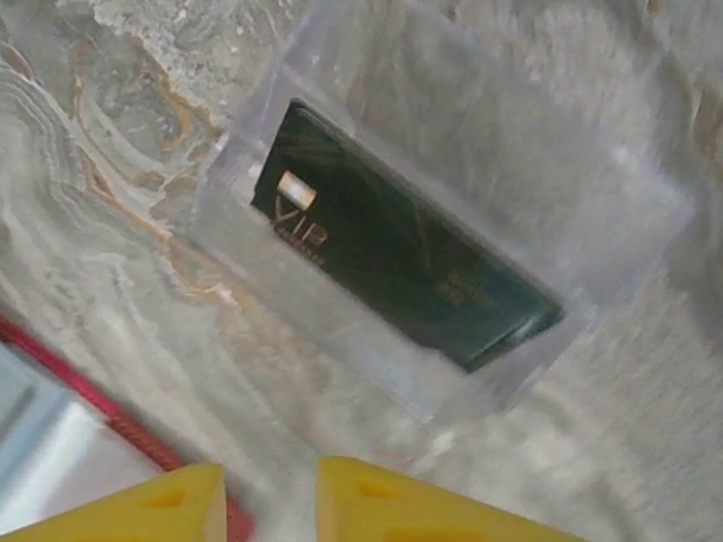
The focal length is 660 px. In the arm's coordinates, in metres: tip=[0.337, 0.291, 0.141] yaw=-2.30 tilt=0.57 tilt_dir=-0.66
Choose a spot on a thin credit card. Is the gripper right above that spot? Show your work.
Thin credit card: pixel (335, 203)
Going straight down, the gripper lands at: (287, 399)
Gap right in the image ≈ 0.015 m
Gap up in the image ≈ 0.058 m
Image right, in the arm's axes = (cos(yaw), sin(yaw)) = (cos(-2.30), sin(-2.30)) = (-0.666, -0.746)
Image up, in the arm's axes = (-sin(yaw), cos(yaw)) = (0.746, -0.666)
Move = gap right · image right + gap up · image up = 0.015 · (-0.666, -0.746) + 0.058 · (0.746, -0.666) = (0.033, -0.050) m
Target = tip + move = (0.337, 0.291) + (0.033, -0.050) = (0.370, 0.241) m
Length of the move = √(0.033² + (-0.050)²) = 0.060 m
Lined up (within 0.02 m)? 0.060 ≥ 0.02, so no
